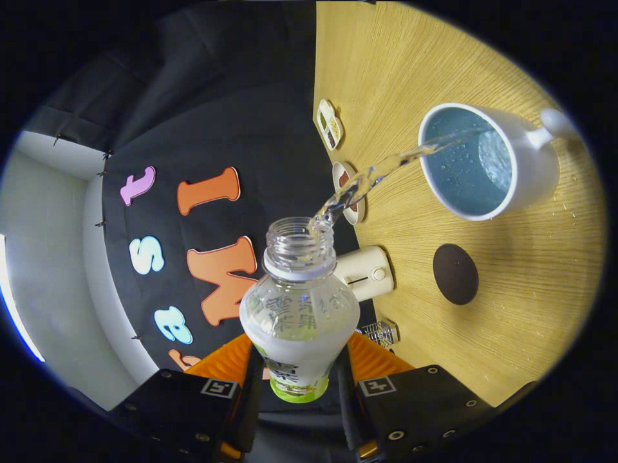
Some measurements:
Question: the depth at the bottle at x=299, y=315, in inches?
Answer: Around 3.4 in.

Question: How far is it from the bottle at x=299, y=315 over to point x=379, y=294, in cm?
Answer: Around 40.3 cm.

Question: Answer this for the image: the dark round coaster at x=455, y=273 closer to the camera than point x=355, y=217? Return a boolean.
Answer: True

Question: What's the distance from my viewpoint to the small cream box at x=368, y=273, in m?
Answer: Around 0.419 m.

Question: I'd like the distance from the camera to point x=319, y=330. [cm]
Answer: Around 8.5 cm.

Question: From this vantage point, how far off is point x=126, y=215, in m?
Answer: Around 0.807 m.

